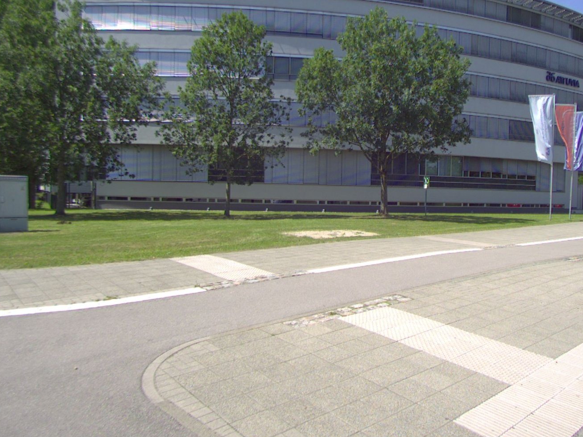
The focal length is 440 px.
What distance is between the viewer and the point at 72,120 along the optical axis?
28.2m

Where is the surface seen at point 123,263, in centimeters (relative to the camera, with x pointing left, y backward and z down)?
(307, -847, 79)

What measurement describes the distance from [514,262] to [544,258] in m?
1.22

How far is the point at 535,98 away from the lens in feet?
80.5

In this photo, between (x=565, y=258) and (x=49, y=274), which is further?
(x=565, y=258)

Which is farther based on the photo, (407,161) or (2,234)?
(407,161)

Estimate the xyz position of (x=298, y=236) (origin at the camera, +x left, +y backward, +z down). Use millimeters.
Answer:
(-224, -12804, 503)

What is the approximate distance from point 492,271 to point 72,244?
9.13 meters

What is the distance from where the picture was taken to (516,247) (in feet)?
38.5

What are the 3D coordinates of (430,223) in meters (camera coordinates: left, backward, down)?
(-6.18, -19.11, 0.20)

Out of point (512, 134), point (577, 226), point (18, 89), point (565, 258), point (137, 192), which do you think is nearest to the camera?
point (565, 258)

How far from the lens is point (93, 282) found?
6886mm

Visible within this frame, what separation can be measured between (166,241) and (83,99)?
50.0 ft

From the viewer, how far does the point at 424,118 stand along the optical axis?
74.4 feet

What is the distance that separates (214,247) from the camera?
1045cm

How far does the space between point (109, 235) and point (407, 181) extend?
26.7 m

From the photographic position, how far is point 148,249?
10113 millimetres

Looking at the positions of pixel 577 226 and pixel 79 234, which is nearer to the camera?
pixel 79 234

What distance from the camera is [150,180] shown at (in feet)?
113

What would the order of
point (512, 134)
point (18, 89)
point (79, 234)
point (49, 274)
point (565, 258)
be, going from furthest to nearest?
point (512, 134), point (18, 89), point (79, 234), point (565, 258), point (49, 274)

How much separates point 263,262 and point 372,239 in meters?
4.71

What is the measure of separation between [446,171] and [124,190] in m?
25.6

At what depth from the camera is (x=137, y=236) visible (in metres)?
12.1
